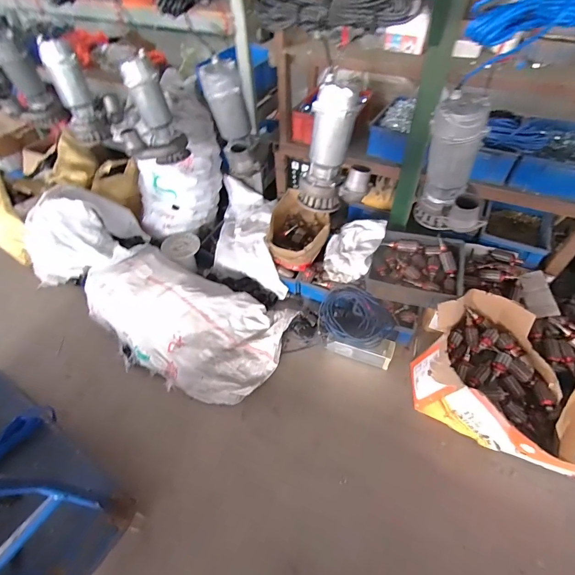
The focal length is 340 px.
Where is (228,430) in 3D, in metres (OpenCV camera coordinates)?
(-0.255, 0.615, 1.475)

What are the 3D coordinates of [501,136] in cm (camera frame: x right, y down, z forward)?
(91.1, -64.0, 146.1)

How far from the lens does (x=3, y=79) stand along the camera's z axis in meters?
1.895

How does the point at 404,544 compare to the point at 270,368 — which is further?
the point at 270,368

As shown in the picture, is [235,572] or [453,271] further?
[453,271]

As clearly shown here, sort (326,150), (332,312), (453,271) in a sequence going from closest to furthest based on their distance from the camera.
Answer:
1. (326,150)
2. (453,271)
3. (332,312)

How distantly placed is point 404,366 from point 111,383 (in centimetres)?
142.2

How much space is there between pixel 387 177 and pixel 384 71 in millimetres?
464

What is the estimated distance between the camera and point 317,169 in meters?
1.182

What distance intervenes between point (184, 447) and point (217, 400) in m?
0.237

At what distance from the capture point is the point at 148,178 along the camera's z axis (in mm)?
1791

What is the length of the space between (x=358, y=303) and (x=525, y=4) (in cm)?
119.6

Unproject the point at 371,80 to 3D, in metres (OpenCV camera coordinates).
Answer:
(0.541, -1.329, 2.211)

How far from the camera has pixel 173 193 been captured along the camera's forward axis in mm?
1804

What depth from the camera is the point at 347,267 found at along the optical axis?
1608 millimetres

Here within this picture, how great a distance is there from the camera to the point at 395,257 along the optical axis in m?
1.614

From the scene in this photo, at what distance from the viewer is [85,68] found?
212.6cm

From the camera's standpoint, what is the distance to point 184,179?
176.8 centimetres

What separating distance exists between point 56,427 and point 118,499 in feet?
1.332

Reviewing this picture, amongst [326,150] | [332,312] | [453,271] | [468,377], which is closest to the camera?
[326,150]

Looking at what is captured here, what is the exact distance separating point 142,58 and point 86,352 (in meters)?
1.389

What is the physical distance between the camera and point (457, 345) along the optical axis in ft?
4.604

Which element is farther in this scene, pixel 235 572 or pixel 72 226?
pixel 72 226
